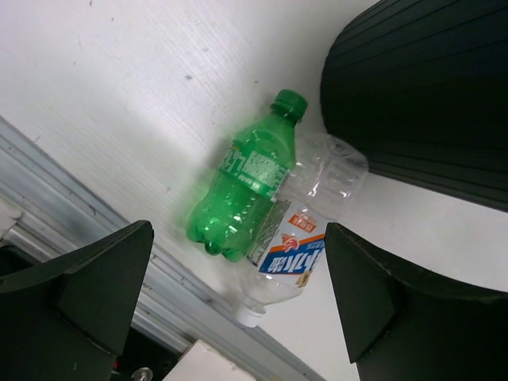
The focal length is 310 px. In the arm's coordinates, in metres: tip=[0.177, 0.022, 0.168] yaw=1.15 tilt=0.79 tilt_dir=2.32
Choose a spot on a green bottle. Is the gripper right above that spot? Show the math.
Green bottle: pixel (242, 190)
Going straight down, the gripper lands at: (182, 183)
Error right in the picture ≈ 0.042 m
Error up in the picture ≈ -0.001 m
Picture right, in the arm's axes = (cos(yaw), sin(yaw)) = (cos(1.15), sin(1.15)) = (0.408, 0.913)
Picture up, in the arm's axes = (-sin(yaw), cos(yaw)) = (-0.913, 0.408)
Move = error right × picture right + error up × picture up = 0.042 × (0.408, 0.913) + (-0.001) × (-0.913, 0.408) = (0.018, 0.038) m
New position = tip + move = (0.177, 0.022) + (0.018, 0.038) = (0.195, 0.060) m
Length of the move = √(0.018² + 0.038²) = 0.042 m
Lined up (within 0.02 m)? 0.042 ≥ 0.02, so no
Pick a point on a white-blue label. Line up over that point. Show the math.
White-blue label: pixel (298, 246)
Going straight down, the gripper lands at: (182, 183)
Error right in the picture ≈ 0.090 m
Error up in the picture ≈ -0.052 m
Picture right, in the arm's axes = (cos(yaw), sin(yaw)) = (cos(1.15), sin(1.15)) = (0.408, 0.913)
Picture up, in the arm's axes = (-sin(yaw), cos(yaw)) = (-0.913, 0.408)
Move = error right × picture right + error up × picture up = 0.090 × (0.408, 0.913) + (-0.052) × (-0.913, 0.408) = (0.084, 0.061) m
New position = tip + move = (0.177, 0.022) + (0.084, 0.061) = (0.261, 0.083) m
Length of the move = √(0.084² + 0.061²) = 0.104 m
Already lined up (within 0.02 m)? 0.104 ≥ 0.02, so no
